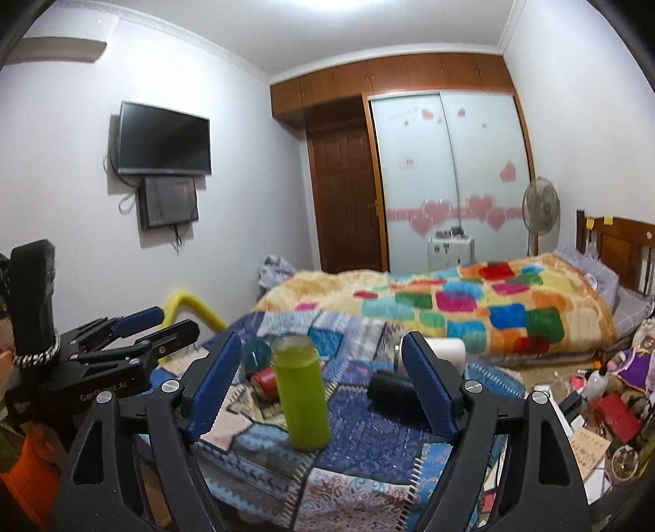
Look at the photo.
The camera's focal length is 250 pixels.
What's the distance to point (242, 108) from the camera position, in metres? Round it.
1.9 metres.

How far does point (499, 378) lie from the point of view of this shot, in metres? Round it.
0.4 metres.

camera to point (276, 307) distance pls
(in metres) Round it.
1.0 metres.

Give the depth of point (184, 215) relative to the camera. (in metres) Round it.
1.4 metres.

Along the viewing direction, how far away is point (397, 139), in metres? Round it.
2.0 metres.

